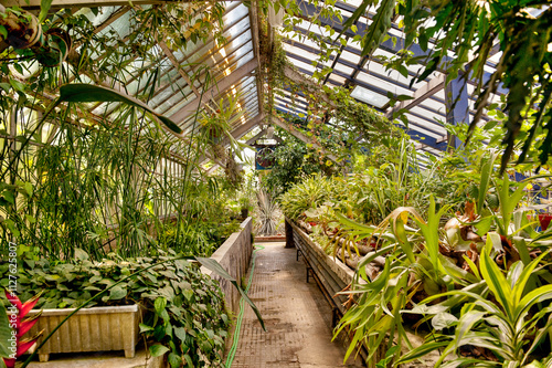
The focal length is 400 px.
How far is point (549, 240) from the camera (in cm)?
159.1
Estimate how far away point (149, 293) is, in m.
1.753
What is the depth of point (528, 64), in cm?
91.1
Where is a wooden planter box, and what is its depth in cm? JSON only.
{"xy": [89, 330], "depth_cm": 170.3}
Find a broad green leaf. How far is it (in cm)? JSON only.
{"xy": [496, 280], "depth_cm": 149.9}
